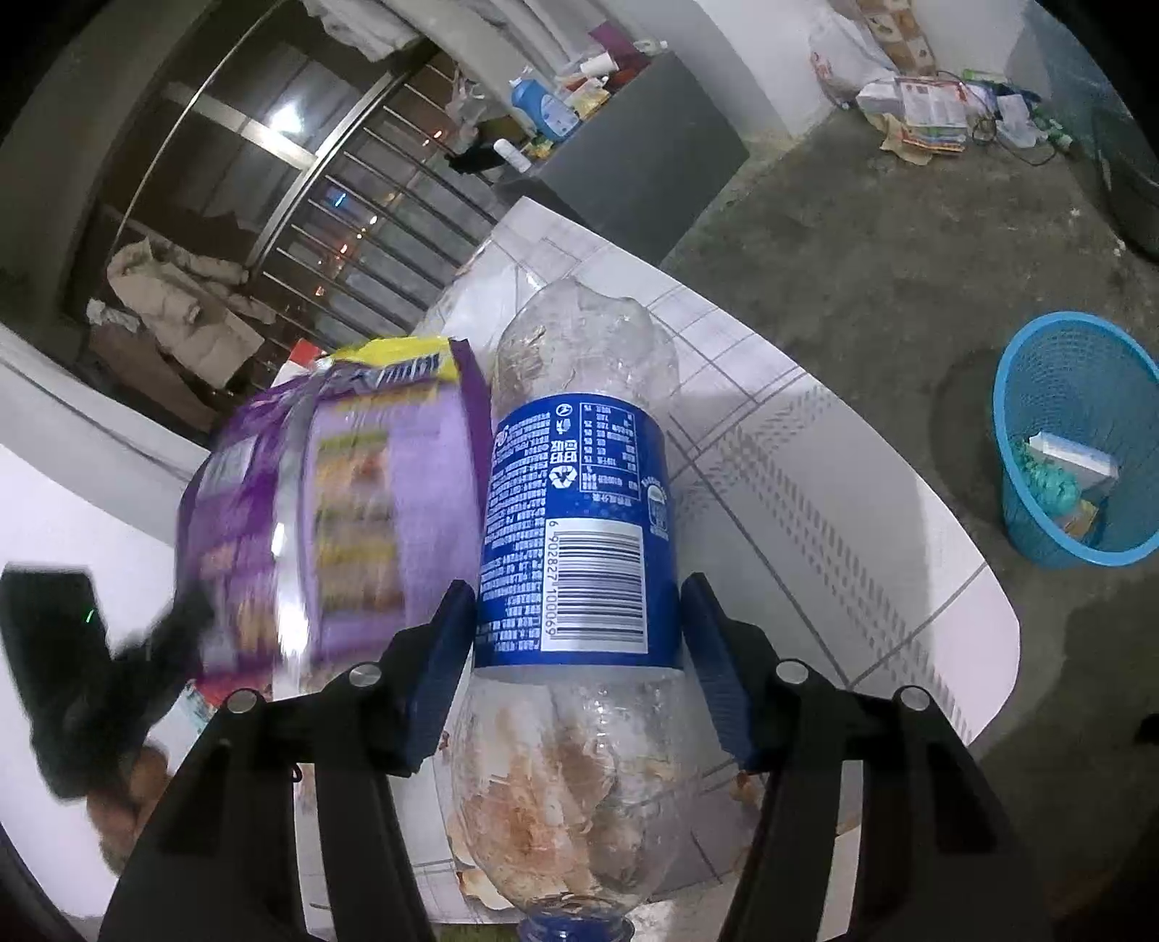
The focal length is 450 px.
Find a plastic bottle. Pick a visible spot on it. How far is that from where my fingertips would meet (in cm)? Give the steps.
Where the fingertips would meet: pixel (578, 601), depth ≈ 12.9 cm
Plastic bottle: pixel (569, 760), depth ≈ 14.4 cm
Forward = object depth − fingertip depth = 14.4 − 12.9 = 1.5 cm
Right of the fingertips ≈ -0.3 cm
Down from the fingertips ≈ 7.0 cm
Straight-line distance = √(forward² + right² + down²) = √(1.5² + (-0.3)² + 7.0²) = 7.2 cm
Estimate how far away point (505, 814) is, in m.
0.15
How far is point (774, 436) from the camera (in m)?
0.15
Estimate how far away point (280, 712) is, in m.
0.06
